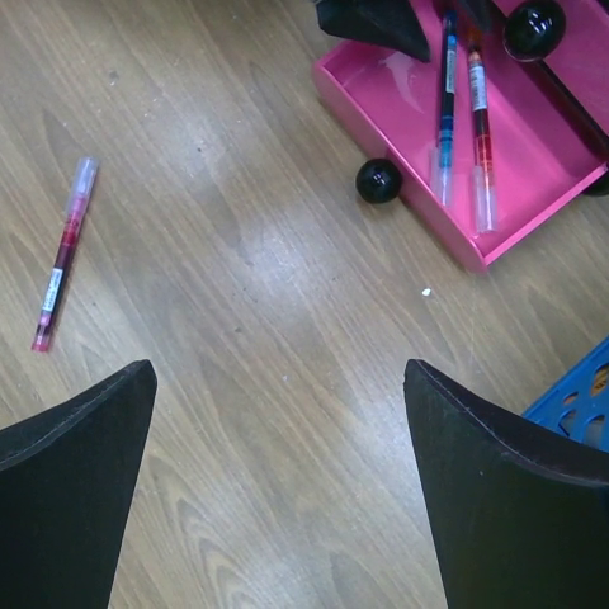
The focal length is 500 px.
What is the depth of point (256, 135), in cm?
36.1
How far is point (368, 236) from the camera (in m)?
0.351
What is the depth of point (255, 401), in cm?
34.2
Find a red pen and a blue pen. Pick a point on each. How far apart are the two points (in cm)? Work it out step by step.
Red pen: pixel (86, 168), depth ~ 35.6 cm
Blue pen: pixel (442, 168), depth ~ 34.3 cm
Gap in the image plane ~ 25.1 cm
Depth gap = 35.6 - 34.3 = 1.3 cm
Straight-line distance = sqrt(gap in the image plane**2 + depth gap**2) = sqrt(25.1**2 + 1.3**2) = 25.1 cm
